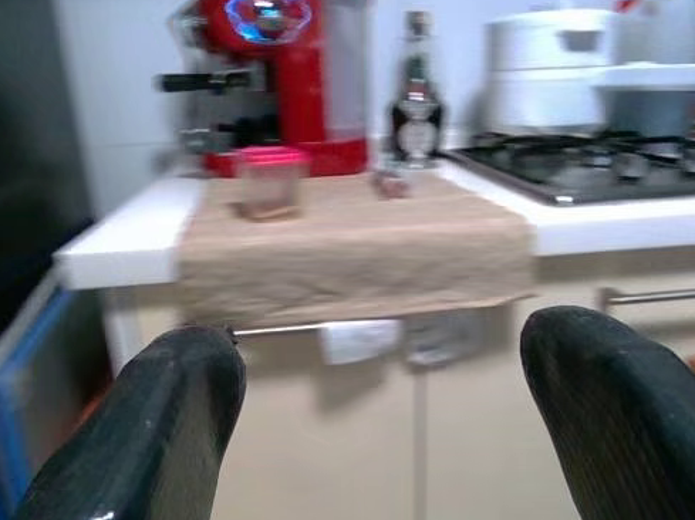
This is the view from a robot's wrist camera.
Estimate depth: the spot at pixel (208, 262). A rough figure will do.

The spot at pixel (208, 262) sits about 0.51 m away.

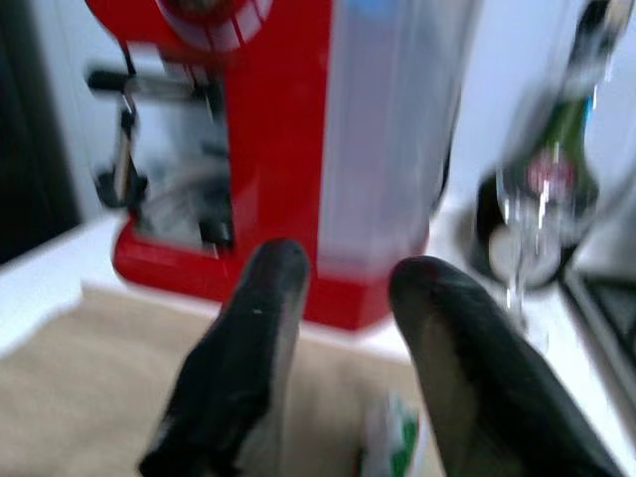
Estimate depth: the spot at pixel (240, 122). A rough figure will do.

The spot at pixel (240, 122) sits about 0.23 m away.

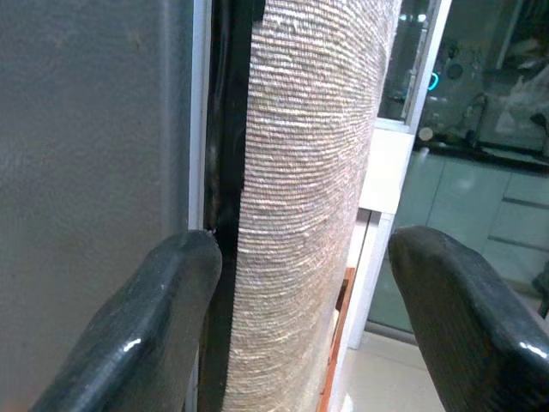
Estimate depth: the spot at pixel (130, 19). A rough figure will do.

The spot at pixel (130, 19) sits about 0.09 m away.

